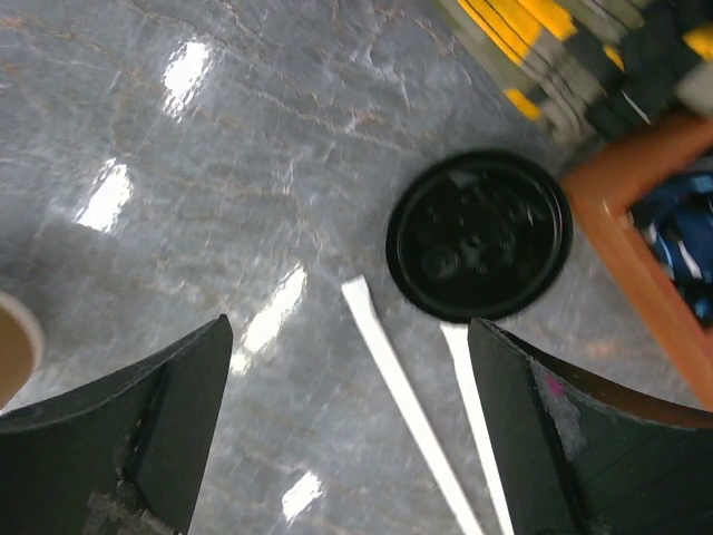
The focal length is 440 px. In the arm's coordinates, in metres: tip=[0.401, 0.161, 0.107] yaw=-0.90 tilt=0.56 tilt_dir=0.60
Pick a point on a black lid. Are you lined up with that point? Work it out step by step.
Black lid: at (479, 236)
Where the gripper would land: (343, 256)
Offset right in the picture ≈ 0.071 m
Offset up in the picture ≈ 0.012 m
Picture right, in the arm's axes = (cos(yaw), sin(yaw)) = (cos(-0.90), sin(-0.90)) = (0.622, -0.783)
Picture up, in the arm's axes = (-sin(yaw), cos(yaw)) = (0.783, 0.622)
Move = offset right × picture right + offset up × picture up = 0.071 × (0.622, -0.783) + 0.012 × (0.783, 0.622) = (0.054, -0.048) m
New position = tip + move = (0.401, 0.161) + (0.054, -0.048) = (0.455, 0.113) m
Distance to move = √(0.054² + (-0.048)²) = 0.072 m
Lined up (within 0.02 m)? 0.072 ≥ 0.02, so no
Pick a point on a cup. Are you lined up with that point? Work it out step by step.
Cup: at (20, 331)
Where the gripper would land: (343, 256)
Offset right in the picture ≈ -0.173 m
Offset up in the picture ≈ -0.035 m
Picture right, in the arm's axes = (cos(yaw), sin(yaw)) = (cos(-0.90), sin(-0.90)) = (0.622, -0.783)
Picture up, in the arm's axes = (-sin(yaw), cos(yaw)) = (0.783, 0.622)
Move = offset right × picture right + offset up × picture up = -0.173 × (0.622, -0.783) + (-0.035) × (0.783, 0.622) = (-0.135, 0.114) m
New position = tip + move = (0.401, 0.161) + (-0.135, 0.114) = (0.266, 0.275) m
Distance to move = √((-0.135)² + 0.114²) = 0.177 m
Lined up (within 0.02 m)? 0.177 ≥ 0.02, so no
